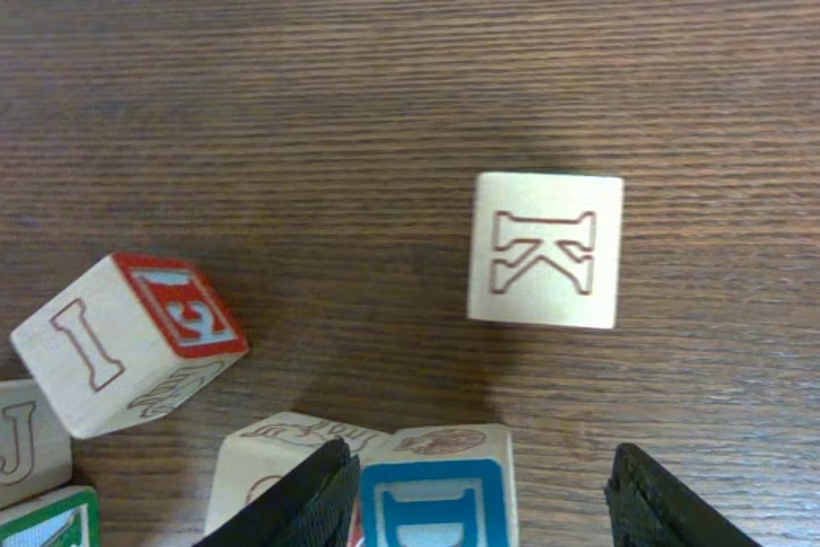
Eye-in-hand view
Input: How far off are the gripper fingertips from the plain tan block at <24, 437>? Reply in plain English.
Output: 0.12 m, roughly.
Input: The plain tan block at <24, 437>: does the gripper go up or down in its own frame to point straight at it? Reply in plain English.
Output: Shift down.
